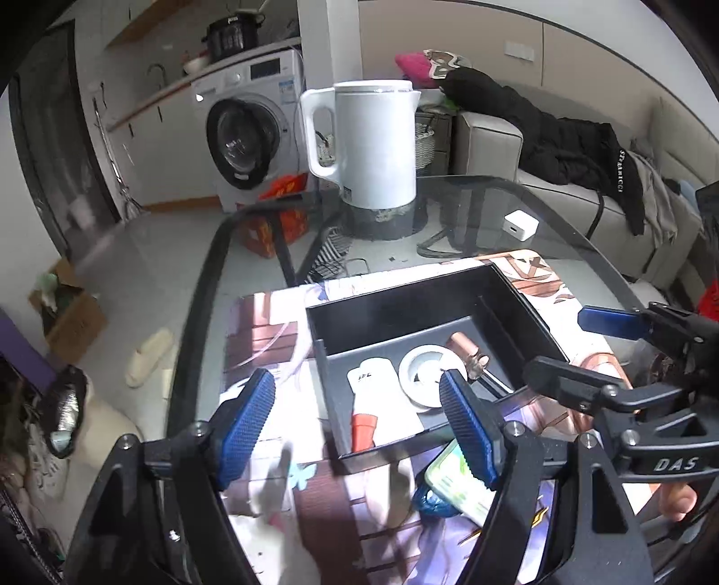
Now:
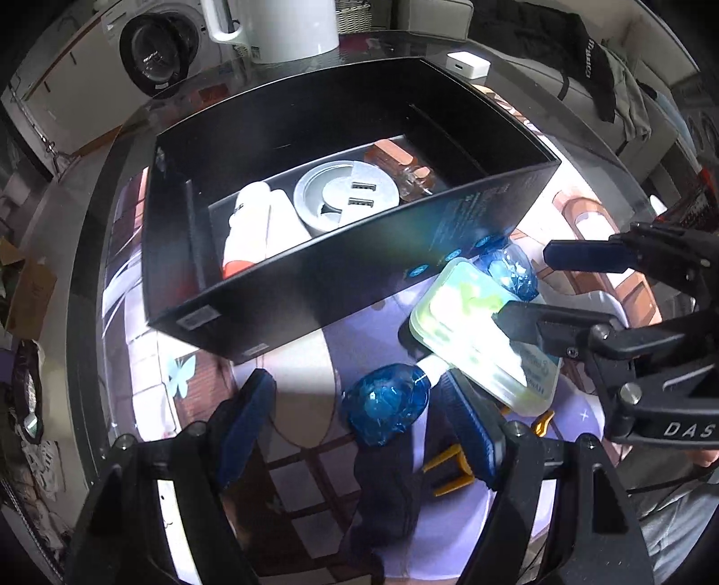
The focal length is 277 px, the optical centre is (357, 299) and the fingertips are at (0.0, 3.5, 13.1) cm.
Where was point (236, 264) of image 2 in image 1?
[363, 417]
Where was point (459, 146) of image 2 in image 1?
[509, 338]
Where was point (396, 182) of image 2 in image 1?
[466, 367]
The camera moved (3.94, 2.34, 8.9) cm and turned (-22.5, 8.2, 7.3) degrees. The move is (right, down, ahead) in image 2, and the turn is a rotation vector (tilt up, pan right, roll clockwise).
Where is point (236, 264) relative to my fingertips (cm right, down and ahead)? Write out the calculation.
Match in image 1: (363, 417)
Lens distortion: too large to triangulate
Estimated depth ≈ 12.2 cm
Right of the camera ≈ -5.8 cm
Down from the camera ≈ -1.6 cm
From the fingertips = (right, down, depth) - fingertips = (-5.8, -1.6, 12.2) - (0.0, 3.5, 13.1) = (-5.8, -5.1, -0.9) cm
Between the fingers? no
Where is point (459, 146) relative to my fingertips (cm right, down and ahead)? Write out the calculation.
Match in image 1: (509, 338)
Lens distortion: too large to triangulate
Estimated depth ≈ 14.7 cm
Right of the camera ≈ 6.4 cm
Down from the camera ≈ -9.7 cm
From the fingertips = (right, down, depth) - fingertips = (6.4, -9.7, 14.7) - (0.0, 3.5, 13.1) = (6.4, -13.2, 1.6) cm
Between the fingers? no
